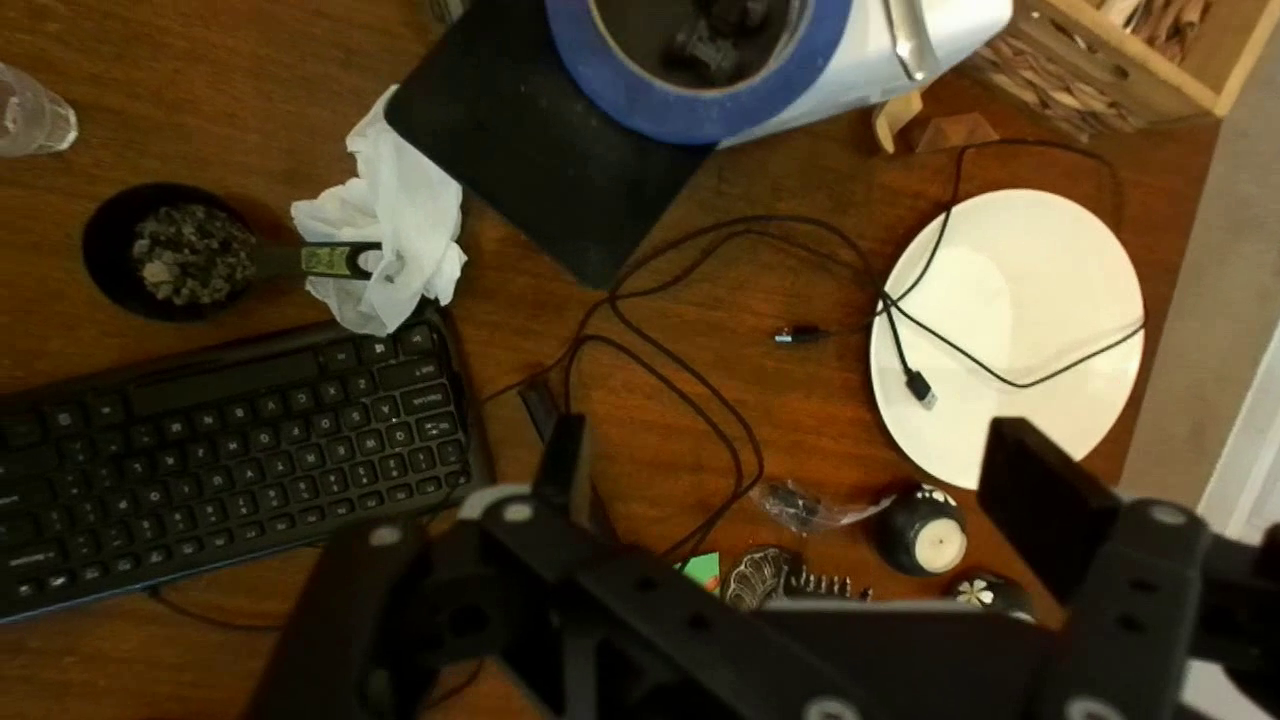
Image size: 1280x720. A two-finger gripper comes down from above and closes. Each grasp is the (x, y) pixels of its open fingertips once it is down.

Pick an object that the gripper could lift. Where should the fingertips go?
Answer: [[885, 573], [903, 474]]

